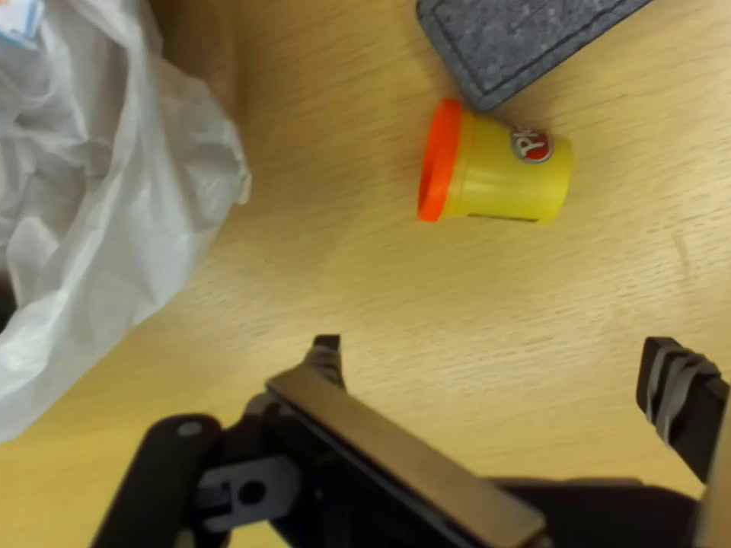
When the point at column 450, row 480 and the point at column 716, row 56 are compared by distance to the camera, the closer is the point at column 450, row 480.
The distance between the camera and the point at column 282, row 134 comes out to 275 mm.
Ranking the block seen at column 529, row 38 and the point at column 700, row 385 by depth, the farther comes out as the block seen at column 529, row 38.
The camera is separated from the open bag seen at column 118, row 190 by 207 mm.
